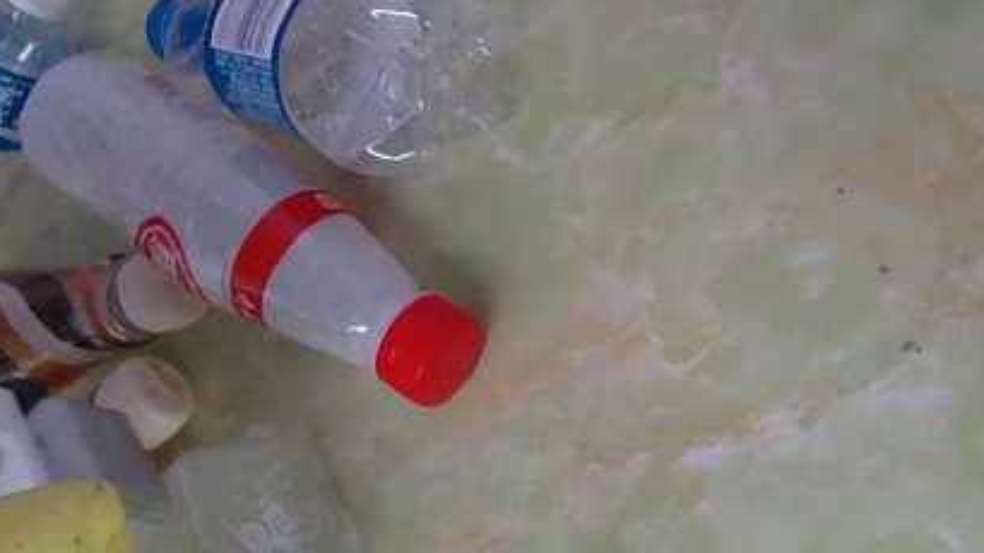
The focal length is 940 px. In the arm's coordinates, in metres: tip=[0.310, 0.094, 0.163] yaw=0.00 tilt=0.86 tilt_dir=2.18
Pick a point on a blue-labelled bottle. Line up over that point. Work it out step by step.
Blue-labelled bottle: at (340, 54)
Where the gripper would land: (955, 432)
Offset right in the image: about -0.144 m
Offset up in the image: about 0.106 m
Image right, in the arm's axes = (cos(yaw), sin(yaw)) = (cos(0.00), sin(0.00)) = (1.000, 0.000)
Image up, in the arm's axes = (-sin(yaw), cos(yaw)) = (0.000, 1.000)
Move = offset right * image right + offset up * image up = -0.144 * (1.000, 0.000) + 0.106 * (0.000, 1.000) = (-0.144, 0.106) m
Target = tip + move = (0.310, 0.094) + (-0.144, 0.106) = (0.166, 0.200) m
Length of the move = sqrt((-0.144)^2 + 0.106^2) = 0.179 m
Lined up to begin with (within 0.02 m)? 0.179 >= 0.02, so no
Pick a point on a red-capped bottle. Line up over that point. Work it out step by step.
Red-capped bottle: at (256, 248)
Where the gripper would land: (955, 432)
Offset right in the image: about -0.190 m
Offset up in the image: about 0.055 m
Image right, in the arm's axes = (cos(yaw), sin(yaw)) = (cos(0.00), sin(0.00)) = (1.000, 0.000)
Image up, in the arm's axes = (-sin(yaw), cos(yaw)) = (0.000, 1.000)
Move = offset right * image right + offset up * image up = -0.190 * (1.000, 0.000) + 0.055 * (0.000, 1.000) = (-0.190, 0.055) m
Target = tip + move = (0.310, 0.094) + (-0.190, 0.055) = (0.120, 0.149) m
Length of the move = sqrt((-0.190)^2 + 0.055^2) = 0.198 m
Lined up to begin with (within 0.02 m)? 0.198 >= 0.02, so no
